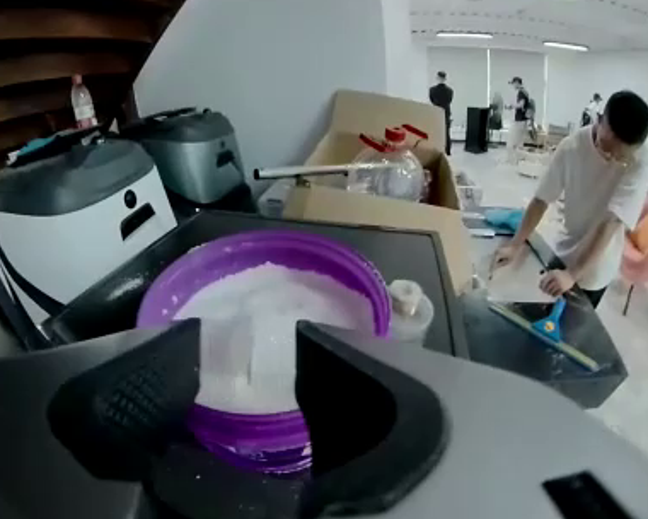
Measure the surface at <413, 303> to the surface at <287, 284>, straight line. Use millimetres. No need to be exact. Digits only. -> 129
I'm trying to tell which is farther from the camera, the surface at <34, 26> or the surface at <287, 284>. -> surface at <34, 26>
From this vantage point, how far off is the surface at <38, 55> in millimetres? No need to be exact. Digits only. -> 488
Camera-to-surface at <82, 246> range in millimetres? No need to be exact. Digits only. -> 424
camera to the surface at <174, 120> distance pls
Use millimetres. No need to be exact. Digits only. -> 868
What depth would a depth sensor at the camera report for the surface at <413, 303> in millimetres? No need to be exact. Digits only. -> 269
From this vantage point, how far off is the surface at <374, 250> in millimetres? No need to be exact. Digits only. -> 496
